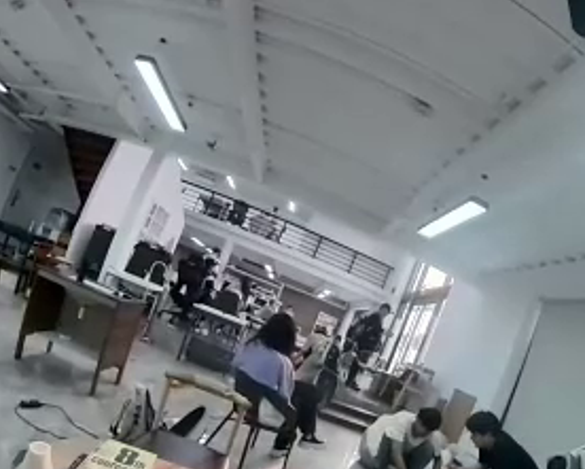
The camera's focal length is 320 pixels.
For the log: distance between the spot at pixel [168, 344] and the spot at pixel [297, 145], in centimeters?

314.4 cm.

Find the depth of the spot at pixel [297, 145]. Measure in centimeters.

386.7 cm.

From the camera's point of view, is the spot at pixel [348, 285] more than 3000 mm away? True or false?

True.

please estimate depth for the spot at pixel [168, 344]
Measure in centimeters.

434.7 cm.

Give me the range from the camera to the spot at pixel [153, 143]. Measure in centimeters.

490.9 cm.

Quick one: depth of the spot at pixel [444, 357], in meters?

4.575 m.

